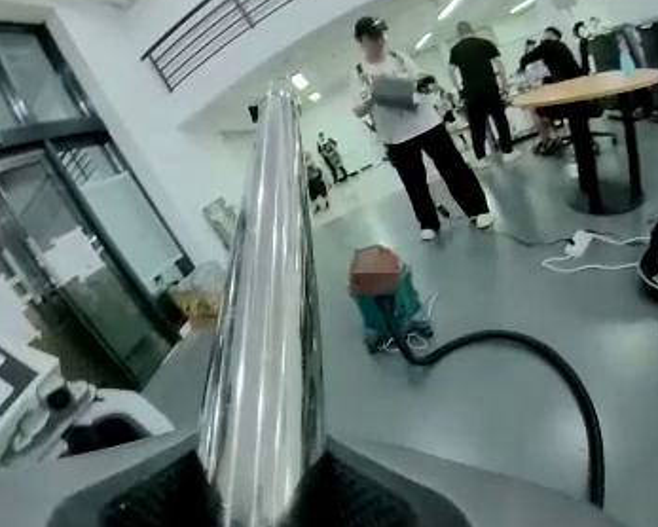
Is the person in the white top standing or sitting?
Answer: The person in the white top is standing.
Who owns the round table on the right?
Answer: The photo can't tell us who owns the table.
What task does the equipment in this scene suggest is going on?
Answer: Vacuuming the floor
The spot seen at (385, 311) nearer to the lens than point (67, 378)? (yes/no)
Answer: yes
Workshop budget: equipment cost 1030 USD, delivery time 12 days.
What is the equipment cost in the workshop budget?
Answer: 1030 USD
